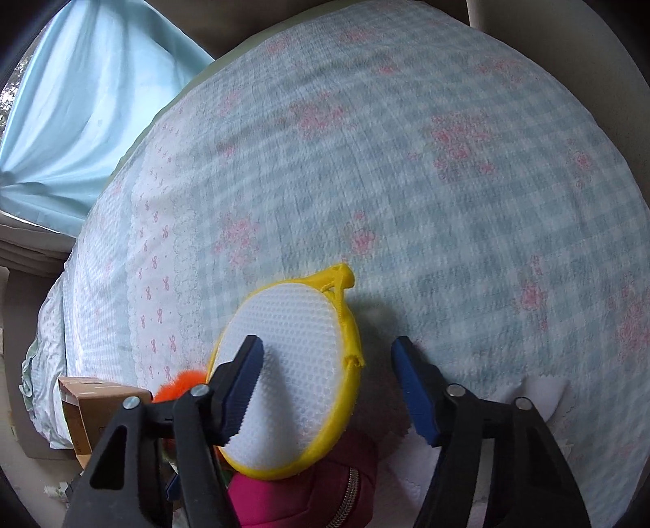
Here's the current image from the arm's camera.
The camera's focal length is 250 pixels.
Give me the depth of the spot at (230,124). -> The spot at (230,124) sits about 21.6 cm away.
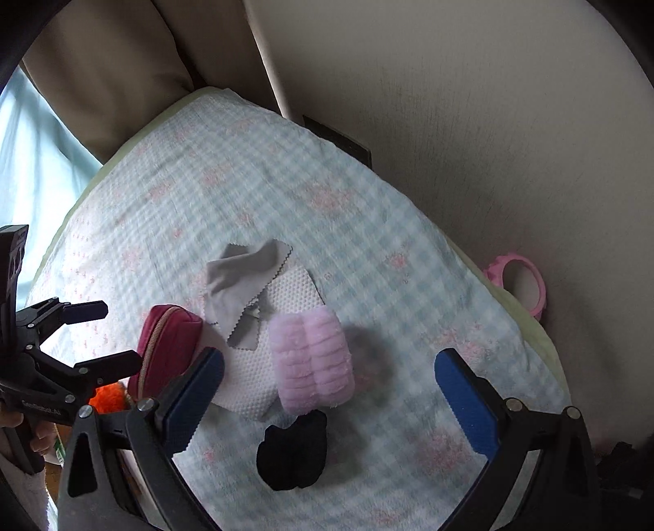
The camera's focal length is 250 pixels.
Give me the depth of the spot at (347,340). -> The spot at (347,340) sits about 20.1 cm away.
